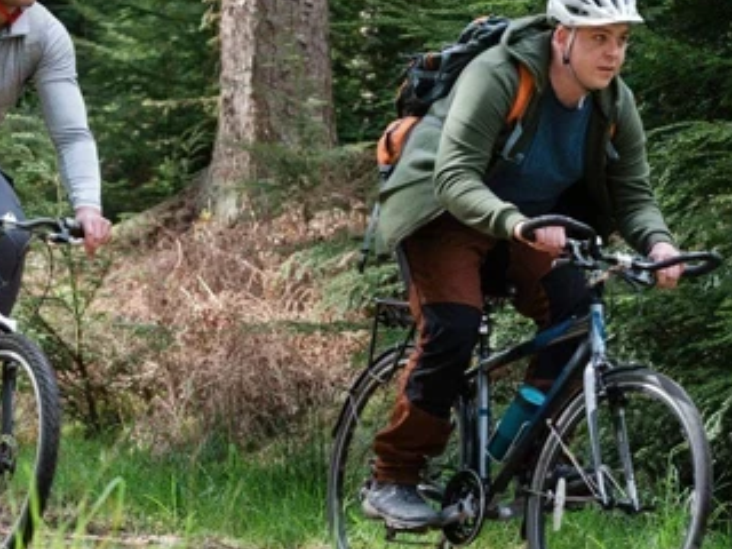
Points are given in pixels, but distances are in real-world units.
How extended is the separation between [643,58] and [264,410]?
369 centimetres

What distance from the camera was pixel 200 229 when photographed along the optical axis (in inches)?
996

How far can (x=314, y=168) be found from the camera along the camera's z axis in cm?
2214

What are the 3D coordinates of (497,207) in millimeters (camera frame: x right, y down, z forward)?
(397, -204, 11971)

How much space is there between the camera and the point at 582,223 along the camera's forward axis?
12.5 m

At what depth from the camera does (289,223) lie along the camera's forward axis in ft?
78.4

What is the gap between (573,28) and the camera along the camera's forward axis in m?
12.2

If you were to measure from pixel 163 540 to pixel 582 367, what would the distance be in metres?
2.80

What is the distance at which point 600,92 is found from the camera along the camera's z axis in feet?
41.7

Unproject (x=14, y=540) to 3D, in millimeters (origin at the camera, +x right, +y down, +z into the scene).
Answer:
(-984, 746, 11194)

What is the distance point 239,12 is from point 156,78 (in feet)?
25.2

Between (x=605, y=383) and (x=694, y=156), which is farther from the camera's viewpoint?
(x=694, y=156)

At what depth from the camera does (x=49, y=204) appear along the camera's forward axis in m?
21.5

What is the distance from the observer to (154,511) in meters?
17.0

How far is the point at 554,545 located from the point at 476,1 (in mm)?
5258

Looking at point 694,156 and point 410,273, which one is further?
point 694,156

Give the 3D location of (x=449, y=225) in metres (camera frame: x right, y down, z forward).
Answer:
(0.27, -0.16, 13.01)

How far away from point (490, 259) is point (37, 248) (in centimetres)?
809

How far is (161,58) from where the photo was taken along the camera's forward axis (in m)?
33.6

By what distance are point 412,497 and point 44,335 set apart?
24.9ft
